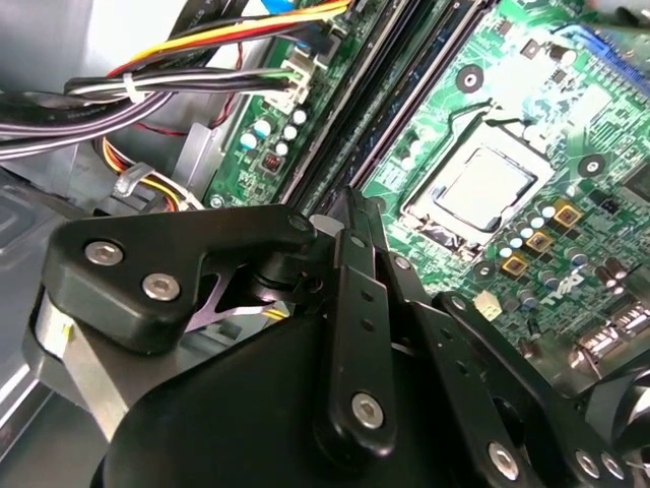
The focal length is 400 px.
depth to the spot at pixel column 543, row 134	0.186 m
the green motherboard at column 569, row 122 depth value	0.182 m
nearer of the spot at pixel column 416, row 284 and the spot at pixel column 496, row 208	The spot at pixel column 416, row 284
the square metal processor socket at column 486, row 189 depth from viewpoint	0.198 m
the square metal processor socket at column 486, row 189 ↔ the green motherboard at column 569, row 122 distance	0.046 m
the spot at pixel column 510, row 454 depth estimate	0.067 m
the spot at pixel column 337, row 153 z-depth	0.191 m
